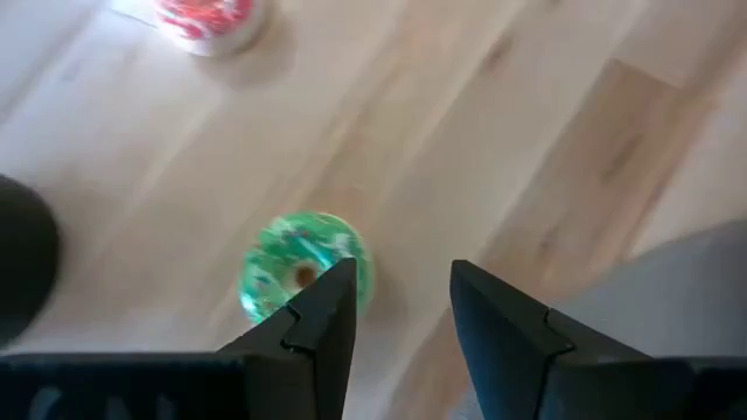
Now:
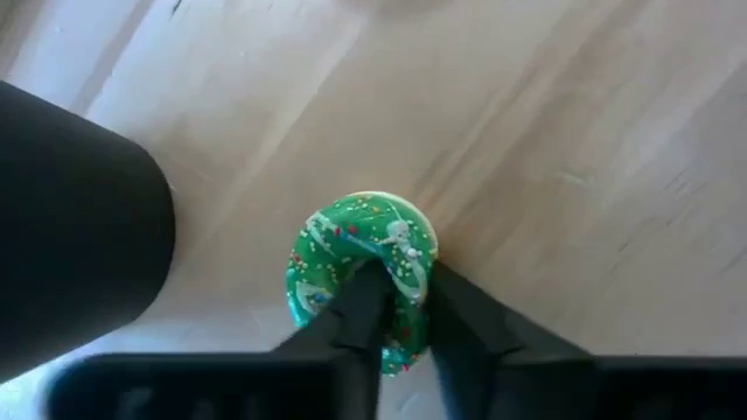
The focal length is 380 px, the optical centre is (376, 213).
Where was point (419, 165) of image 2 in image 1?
[265, 184]
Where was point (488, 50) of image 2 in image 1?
[308, 108]
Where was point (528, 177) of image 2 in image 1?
[336, 187]
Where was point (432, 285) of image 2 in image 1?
on the gripper
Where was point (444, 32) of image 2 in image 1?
[279, 97]
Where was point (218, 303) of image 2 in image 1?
[103, 309]
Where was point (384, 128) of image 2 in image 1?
[240, 161]
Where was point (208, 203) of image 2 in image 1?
[95, 227]
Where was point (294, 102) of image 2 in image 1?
[171, 145]
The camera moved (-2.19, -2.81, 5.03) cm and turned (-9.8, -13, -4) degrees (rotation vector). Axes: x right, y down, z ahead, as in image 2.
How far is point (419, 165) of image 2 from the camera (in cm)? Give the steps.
In image 1: (265, 184)
Lens distortion: small
Without the rotation = (265, 184) rotated by (9.8, 13, 4) degrees = (357, 115)
Parallax in x = 357 - 419 = -62 px
Pixels from centre = 357 - 376 = -19 px
Depth = (focal length * move right - pixels from centre * move ahead) / parallax = (380 * (-2.19) - (-19) * 5.03) / (-62) = (-832.2 - (-95.57)) / (-62) = -736.63 / (-62) = 11.9 cm
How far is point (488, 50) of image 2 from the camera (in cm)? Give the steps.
In image 1: (308, 108)
Lens distortion: small
Without the rotation = (308, 108) rotated by (9.8, 13, 4) degrees = (404, 34)
Parallax in x = 404 - 488 = -84 px
Pixels from centre = 404 - 376 = 28 px
Depth = (focal length * move right - pixels from centre * move ahead) / parallax = (380 * (-2.19) - 28 * 5.03) / (-84) = (-832.2 - 140.84) / (-84) = -973.04 / (-84) = 11.6 cm
